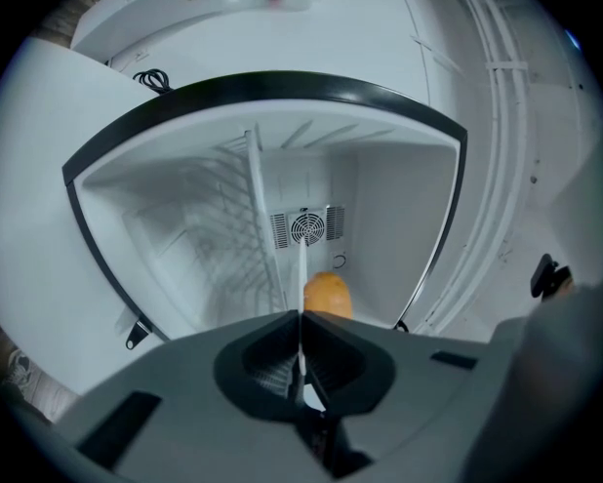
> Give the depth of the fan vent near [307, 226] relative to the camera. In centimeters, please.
33.2 cm
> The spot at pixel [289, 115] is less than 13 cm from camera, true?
yes
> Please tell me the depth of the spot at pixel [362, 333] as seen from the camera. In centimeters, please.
6.6 cm
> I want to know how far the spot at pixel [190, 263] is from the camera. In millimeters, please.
244 mm
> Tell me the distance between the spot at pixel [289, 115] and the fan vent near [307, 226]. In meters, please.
0.258 m
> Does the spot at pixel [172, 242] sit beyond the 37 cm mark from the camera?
no
